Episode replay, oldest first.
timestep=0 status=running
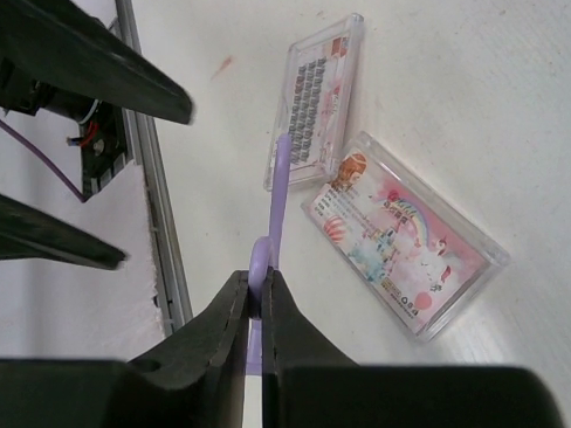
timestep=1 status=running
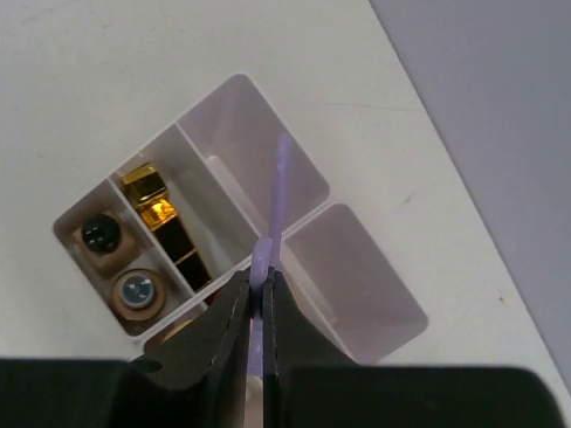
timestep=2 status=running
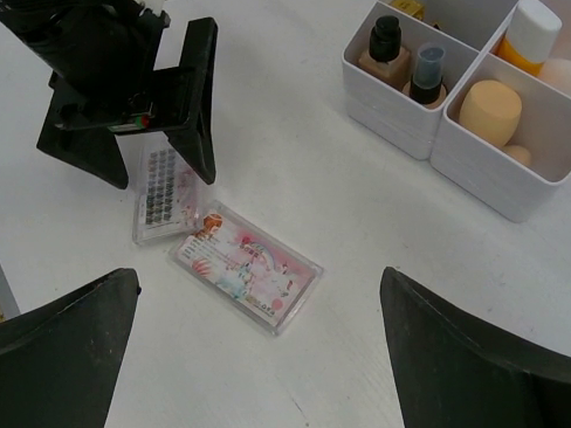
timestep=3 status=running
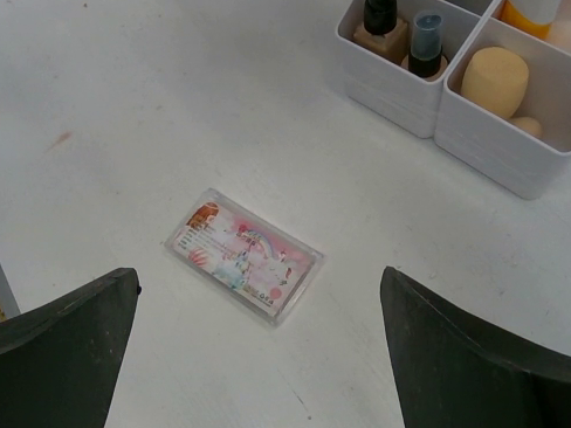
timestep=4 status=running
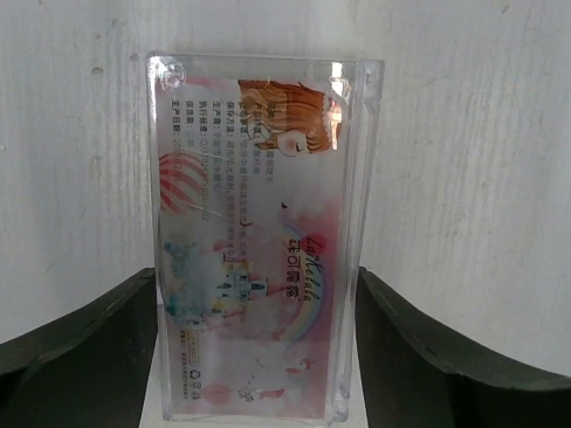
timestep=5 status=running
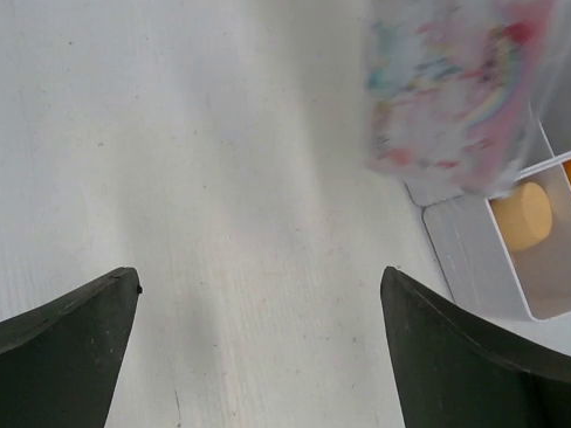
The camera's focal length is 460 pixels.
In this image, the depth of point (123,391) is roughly 26.9 centimeters.
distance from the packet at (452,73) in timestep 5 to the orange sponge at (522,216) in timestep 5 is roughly 17.7 centimeters
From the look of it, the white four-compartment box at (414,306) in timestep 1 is 27.4 centimeters from the camera.
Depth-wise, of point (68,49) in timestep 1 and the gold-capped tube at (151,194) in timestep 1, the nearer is the gold-capped tube at (151,194) in timestep 1.
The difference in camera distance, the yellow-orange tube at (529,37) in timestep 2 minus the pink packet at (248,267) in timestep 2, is -6.3 centimeters.
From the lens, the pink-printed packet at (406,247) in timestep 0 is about 24.4 centimeters away.
